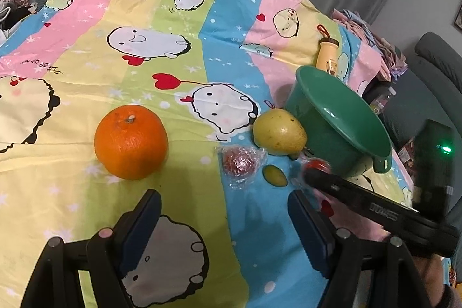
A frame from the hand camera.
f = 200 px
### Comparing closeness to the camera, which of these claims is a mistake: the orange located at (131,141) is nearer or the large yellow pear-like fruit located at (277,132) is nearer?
the large yellow pear-like fruit is nearer

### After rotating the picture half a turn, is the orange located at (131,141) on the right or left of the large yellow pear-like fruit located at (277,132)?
right

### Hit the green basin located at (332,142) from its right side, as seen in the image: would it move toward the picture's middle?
yes

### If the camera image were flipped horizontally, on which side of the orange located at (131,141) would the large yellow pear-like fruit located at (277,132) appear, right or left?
left

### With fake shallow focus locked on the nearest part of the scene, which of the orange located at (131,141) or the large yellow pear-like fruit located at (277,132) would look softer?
the large yellow pear-like fruit

